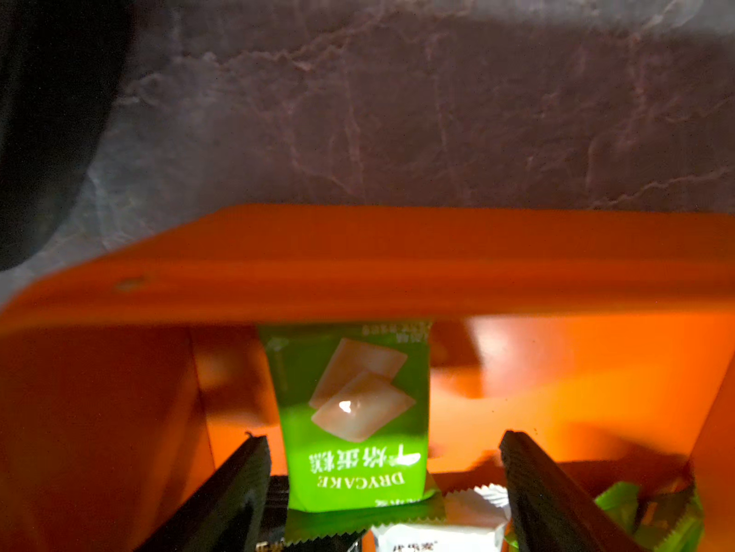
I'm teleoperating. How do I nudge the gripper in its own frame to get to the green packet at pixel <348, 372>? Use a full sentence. The three-part move needed to put the fingertips on the green packet at pixel <348, 372> is 0 inches to the left, 1 inch up and 0 inches forward.
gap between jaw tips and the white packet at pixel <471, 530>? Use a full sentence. Right now, the white packet at pixel <471, 530> is 2 inches from the gripper tips.
